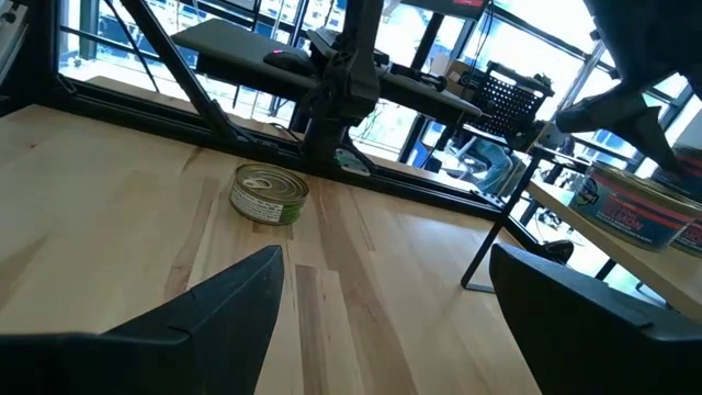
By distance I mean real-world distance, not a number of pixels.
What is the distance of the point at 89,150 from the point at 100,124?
0.266ft

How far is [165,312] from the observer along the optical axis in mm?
65

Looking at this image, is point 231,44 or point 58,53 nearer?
point 58,53

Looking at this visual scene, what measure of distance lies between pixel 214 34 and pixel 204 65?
165mm

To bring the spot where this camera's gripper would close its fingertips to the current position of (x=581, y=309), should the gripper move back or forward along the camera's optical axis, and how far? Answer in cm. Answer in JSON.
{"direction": "back", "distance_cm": 4.0}

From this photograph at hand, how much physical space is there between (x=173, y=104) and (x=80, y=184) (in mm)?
255

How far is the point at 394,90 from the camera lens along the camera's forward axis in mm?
915

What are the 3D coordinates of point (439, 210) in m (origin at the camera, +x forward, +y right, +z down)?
(0.615, 0.139, 0.022)

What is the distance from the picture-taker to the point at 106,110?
0.448m

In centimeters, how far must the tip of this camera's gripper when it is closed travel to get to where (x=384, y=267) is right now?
29.3

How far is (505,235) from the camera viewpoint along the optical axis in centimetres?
62.3

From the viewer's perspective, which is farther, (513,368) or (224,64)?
(224,64)

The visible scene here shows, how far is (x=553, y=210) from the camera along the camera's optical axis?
33.0 centimetres

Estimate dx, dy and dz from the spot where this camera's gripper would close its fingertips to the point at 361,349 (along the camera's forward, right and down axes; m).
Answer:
(0.171, -0.008, 0.102)

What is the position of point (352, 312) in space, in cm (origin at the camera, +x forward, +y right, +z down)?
(31.5, -0.5, 10.1)

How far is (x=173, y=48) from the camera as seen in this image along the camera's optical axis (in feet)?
1.428

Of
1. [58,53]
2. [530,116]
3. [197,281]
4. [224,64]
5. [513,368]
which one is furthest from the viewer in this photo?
[530,116]

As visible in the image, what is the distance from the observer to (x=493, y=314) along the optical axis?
1.288 ft

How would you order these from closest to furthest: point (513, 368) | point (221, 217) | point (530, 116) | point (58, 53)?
point (513, 368)
point (221, 217)
point (58, 53)
point (530, 116)

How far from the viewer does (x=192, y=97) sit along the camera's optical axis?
0.461 meters

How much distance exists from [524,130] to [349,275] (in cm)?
250.1

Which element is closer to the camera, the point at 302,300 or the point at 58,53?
the point at 302,300

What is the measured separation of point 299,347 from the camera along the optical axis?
261mm

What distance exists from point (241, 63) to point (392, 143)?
7.616ft

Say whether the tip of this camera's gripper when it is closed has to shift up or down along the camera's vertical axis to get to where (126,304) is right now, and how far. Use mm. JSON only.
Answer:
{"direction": "down", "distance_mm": 54}

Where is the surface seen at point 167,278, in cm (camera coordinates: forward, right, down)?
(27.1, -14.7, 6.2)

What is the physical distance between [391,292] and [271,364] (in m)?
0.153
